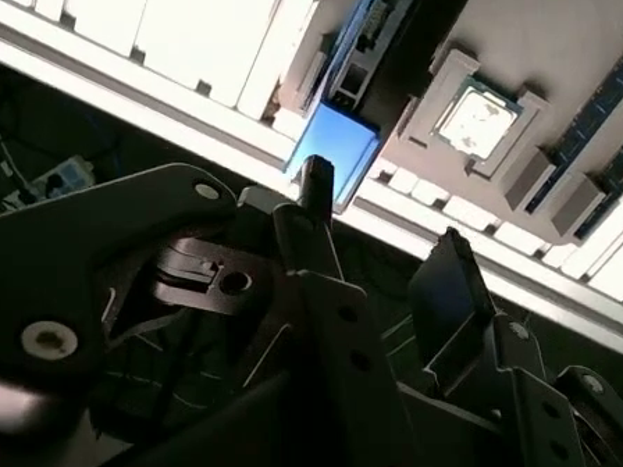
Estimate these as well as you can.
[request] farther from camera: pixel x=519, y=409 or pixel x=220, y=307?
[reply] pixel x=220, y=307
[request] How far away does pixel x=374, y=174 sit from the point where this was shot?
[reply] 13.4 inches
[request] How far back from the lens is pixel x=49, y=173?
[reply] 50.0 inches
[request] Compute the norm of the vector from pixel x=220, y=307 to pixel x=442, y=141.
[reply] 9.1 inches
[request] How much distance lies between pixel x=209, y=274 and pixel x=49, y=173, point to point?
[reply] 51.3 inches
[request] Of pixel x=175, y=238 and pixel x=442, y=141, which has the smaller depth?
[reply] pixel x=175, y=238
[request] depth from camera for pixel x=209, y=274
[reply] 4.2 inches
